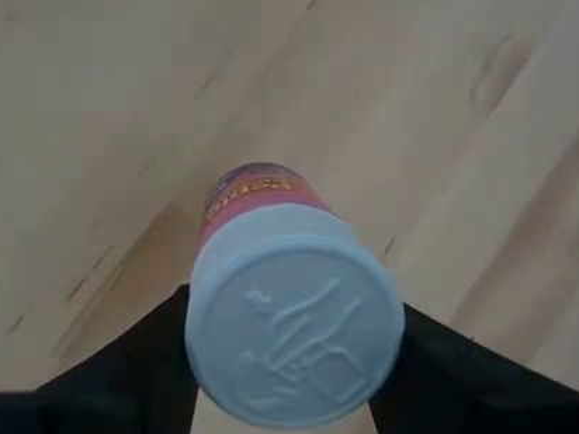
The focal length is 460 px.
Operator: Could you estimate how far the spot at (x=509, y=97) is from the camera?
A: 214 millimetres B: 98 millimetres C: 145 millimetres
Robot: A
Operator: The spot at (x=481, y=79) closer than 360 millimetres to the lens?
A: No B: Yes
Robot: B
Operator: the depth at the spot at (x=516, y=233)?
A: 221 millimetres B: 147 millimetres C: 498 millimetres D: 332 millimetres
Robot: A
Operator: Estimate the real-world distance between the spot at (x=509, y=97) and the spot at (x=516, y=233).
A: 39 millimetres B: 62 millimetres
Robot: B
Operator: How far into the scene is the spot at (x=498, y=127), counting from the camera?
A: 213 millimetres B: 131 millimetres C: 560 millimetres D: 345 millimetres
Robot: A
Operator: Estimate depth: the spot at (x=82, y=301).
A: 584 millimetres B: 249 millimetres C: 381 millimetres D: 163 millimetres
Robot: D
